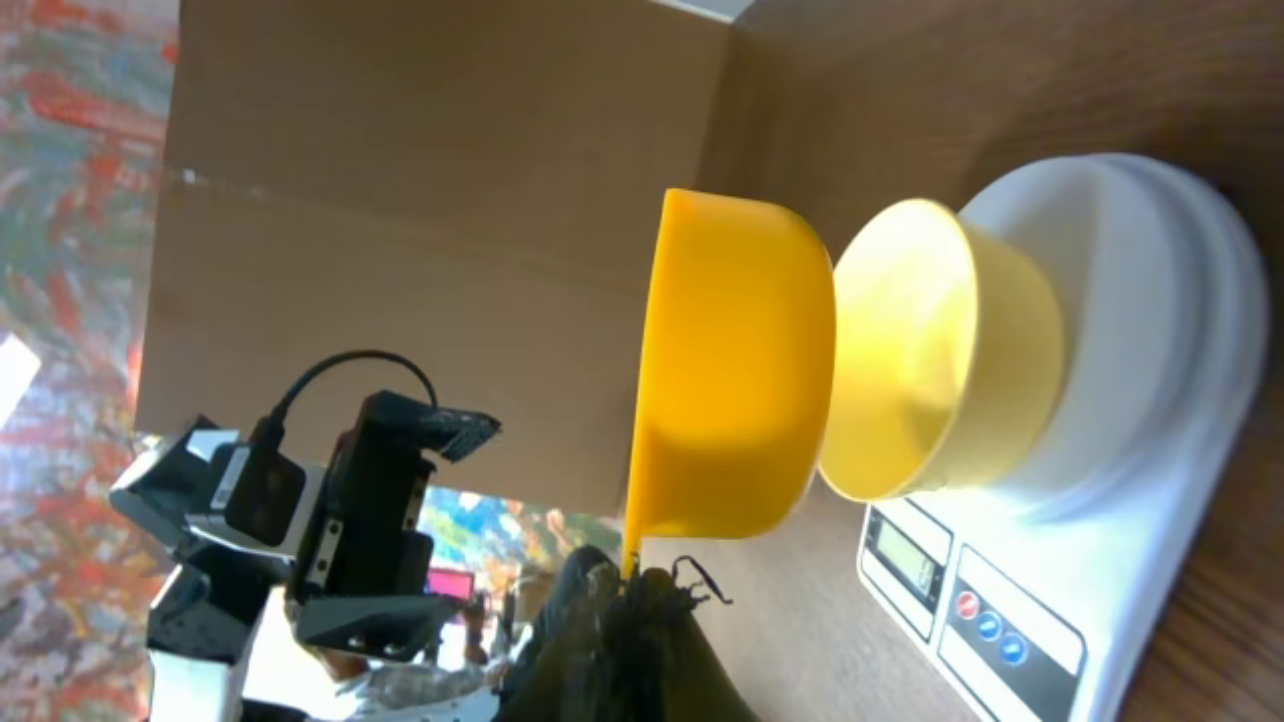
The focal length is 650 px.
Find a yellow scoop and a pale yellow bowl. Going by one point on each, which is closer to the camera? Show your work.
Yellow scoop: at (737, 339), depth ≈ 9.6 cm
Pale yellow bowl: at (933, 378), depth ≈ 28.7 cm
Comparison: 9.6 < 28.7
Answer: yellow scoop
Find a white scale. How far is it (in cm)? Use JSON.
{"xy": [1018, 570], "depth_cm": 24.5}
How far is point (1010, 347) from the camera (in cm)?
20.8
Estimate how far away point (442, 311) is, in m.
1.005
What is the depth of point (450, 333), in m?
1.015
